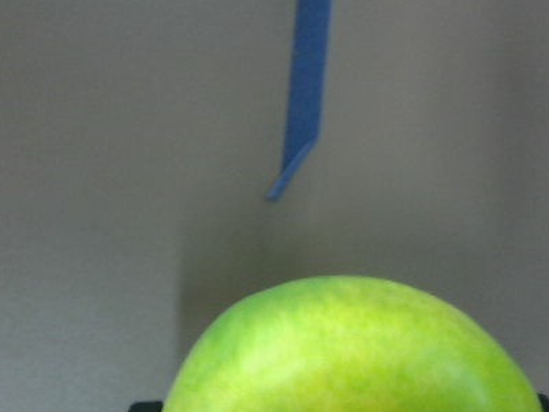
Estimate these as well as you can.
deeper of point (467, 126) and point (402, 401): point (467, 126)
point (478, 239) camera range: 0.205 m
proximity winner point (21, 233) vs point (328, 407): point (328, 407)
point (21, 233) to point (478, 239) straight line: 0.146 m
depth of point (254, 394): 0.121 m
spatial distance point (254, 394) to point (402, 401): 0.027 m
